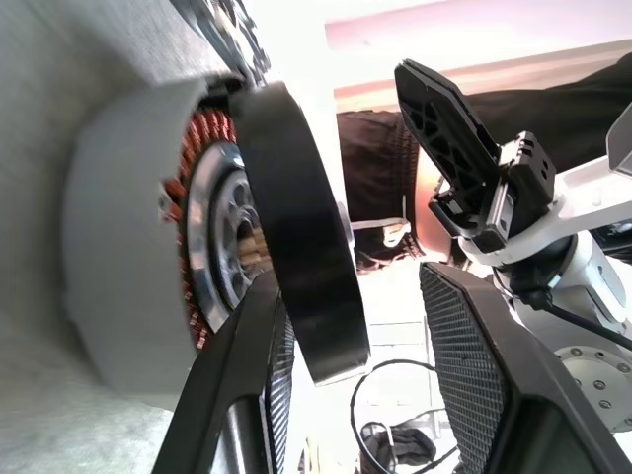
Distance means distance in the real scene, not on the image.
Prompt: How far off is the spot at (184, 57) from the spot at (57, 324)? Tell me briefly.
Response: About 10.4 cm apart.

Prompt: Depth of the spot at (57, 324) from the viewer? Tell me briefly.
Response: Close to 8.9 cm.

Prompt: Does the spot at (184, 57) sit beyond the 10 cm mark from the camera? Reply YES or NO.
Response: YES.

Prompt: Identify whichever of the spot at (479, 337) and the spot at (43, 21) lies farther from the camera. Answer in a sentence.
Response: The spot at (43, 21) sits farther back.

